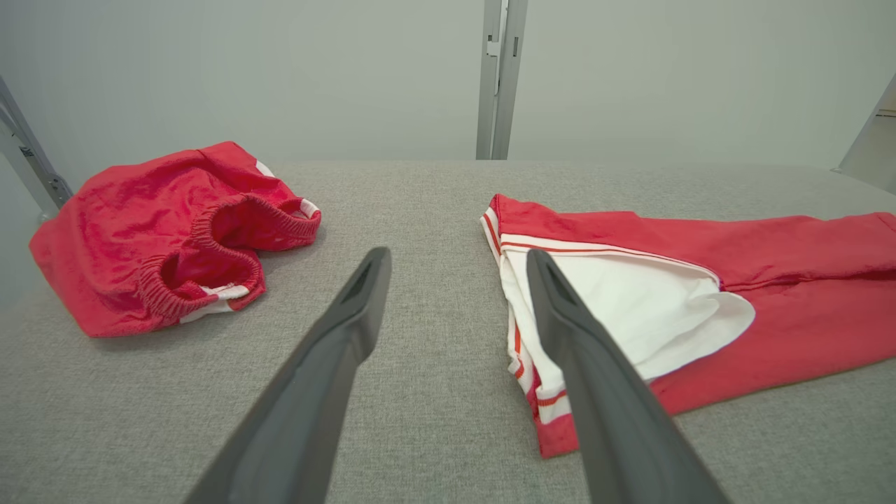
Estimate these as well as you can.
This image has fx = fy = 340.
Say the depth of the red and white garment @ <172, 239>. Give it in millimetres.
247
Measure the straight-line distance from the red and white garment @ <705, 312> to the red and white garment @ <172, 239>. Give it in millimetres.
363
